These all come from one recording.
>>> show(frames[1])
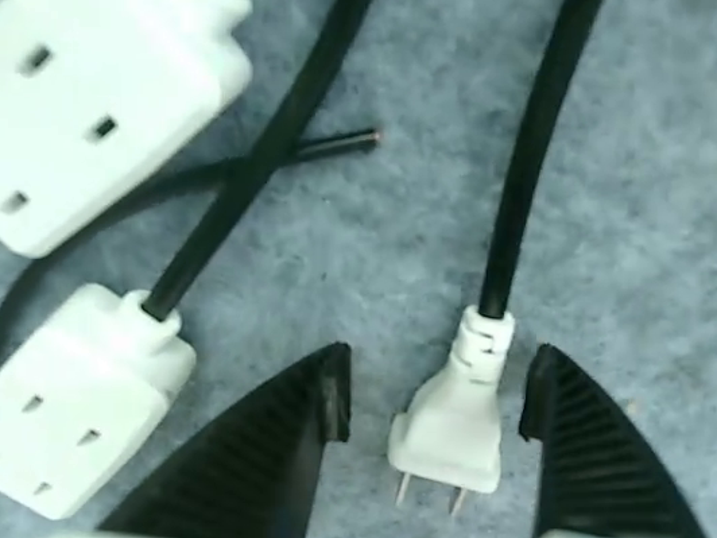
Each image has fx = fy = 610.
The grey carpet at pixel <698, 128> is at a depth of 0.101 meters.
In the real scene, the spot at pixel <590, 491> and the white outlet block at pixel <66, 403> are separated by 0.095 meters, point to point.
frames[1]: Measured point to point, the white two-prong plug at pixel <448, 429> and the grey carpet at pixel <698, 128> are 0.073 meters apart.
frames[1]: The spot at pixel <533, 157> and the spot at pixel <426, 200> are 0.021 meters apart.
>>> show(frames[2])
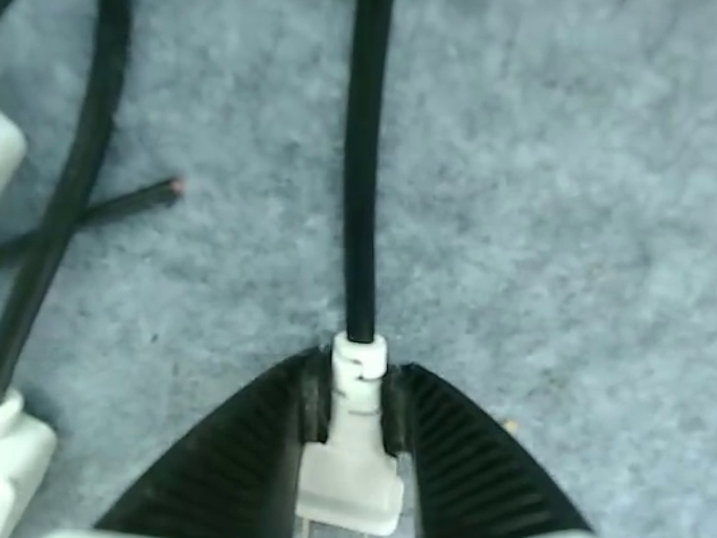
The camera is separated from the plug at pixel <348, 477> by 0.113 meters.
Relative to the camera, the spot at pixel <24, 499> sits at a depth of 0.113 meters.
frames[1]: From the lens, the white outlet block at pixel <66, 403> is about 0.120 meters away.
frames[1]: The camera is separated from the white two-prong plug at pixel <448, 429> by 0.125 meters.
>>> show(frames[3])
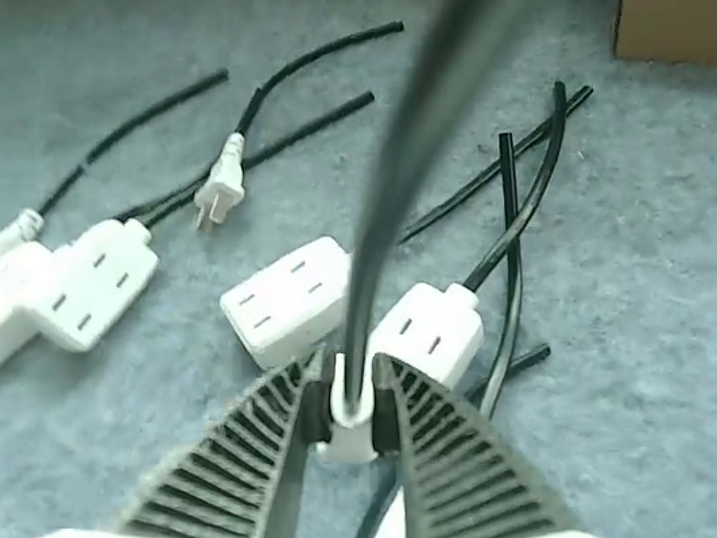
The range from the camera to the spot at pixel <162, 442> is 0.221 meters.
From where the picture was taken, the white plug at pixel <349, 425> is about 0.115 meters away.
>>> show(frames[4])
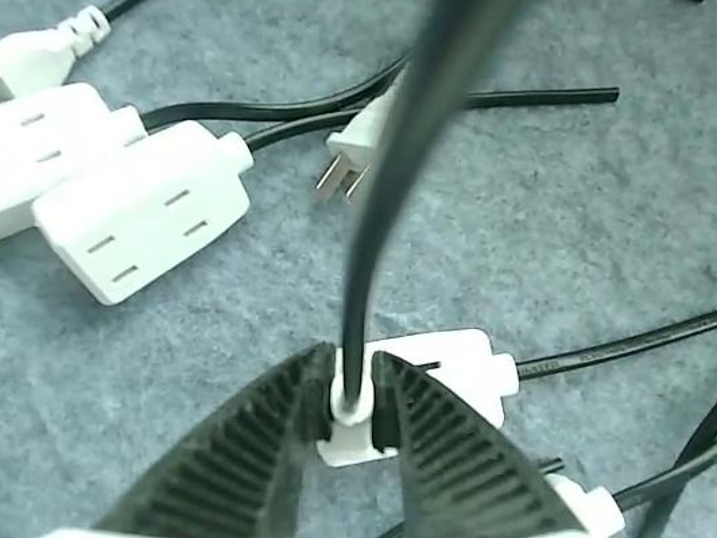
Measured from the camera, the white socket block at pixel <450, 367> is 0.160 meters away.
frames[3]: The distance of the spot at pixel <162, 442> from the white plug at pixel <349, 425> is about 0.130 meters.
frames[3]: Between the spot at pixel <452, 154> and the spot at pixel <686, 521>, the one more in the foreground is the spot at pixel <686, 521>.
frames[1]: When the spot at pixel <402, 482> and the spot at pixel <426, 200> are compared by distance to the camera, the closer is the spot at pixel <426, 200>.
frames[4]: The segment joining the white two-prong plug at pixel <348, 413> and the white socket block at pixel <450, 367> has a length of 0.045 meters.
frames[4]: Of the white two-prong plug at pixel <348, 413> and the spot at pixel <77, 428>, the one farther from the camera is the spot at pixel <77, 428>.
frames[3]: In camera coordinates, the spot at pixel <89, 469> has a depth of 0.221 meters.
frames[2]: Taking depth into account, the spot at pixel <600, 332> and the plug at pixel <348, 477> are 0.052 meters apart.
